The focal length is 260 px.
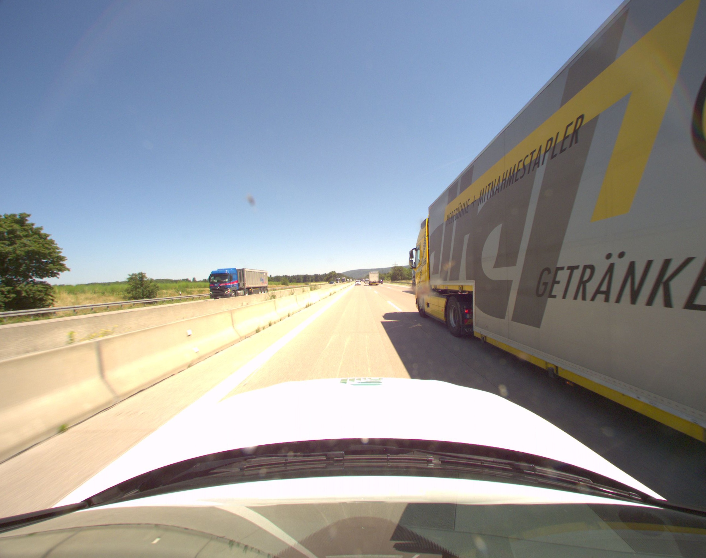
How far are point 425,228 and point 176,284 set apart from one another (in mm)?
54273

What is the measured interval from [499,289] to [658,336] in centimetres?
244

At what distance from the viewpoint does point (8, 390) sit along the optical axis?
254 cm

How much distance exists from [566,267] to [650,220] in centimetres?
98

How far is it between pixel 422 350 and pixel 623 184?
409 cm

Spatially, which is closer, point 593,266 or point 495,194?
point 593,266

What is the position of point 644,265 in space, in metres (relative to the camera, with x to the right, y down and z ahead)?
(2.50, -0.10, 2.31)

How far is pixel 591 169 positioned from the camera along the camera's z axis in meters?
2.79

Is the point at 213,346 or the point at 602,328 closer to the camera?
the point at 602,328

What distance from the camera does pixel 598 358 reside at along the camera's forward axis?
2.76m

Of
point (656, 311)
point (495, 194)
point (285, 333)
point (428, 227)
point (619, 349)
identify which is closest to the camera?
point (656, 311)

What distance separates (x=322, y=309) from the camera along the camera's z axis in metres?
14.2

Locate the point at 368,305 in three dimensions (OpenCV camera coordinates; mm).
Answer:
(613, 1645, 15652)

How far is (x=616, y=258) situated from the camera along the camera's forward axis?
2.55m

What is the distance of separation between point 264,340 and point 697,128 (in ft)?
24.3

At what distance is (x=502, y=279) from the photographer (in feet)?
15.0

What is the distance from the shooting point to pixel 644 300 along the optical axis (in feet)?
7.61

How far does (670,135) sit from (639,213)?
23.9 inches

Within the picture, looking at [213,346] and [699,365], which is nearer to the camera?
[699,365]

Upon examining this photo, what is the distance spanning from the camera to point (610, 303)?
262cm

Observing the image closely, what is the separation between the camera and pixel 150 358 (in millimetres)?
4197

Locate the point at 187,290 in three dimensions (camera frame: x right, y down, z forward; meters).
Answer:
(-31.16, 2.41, 48.29)

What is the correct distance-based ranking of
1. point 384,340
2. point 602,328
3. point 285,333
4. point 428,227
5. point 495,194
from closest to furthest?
point 602,328, point 495,194, point 384,340, point 285,333, point 428,227
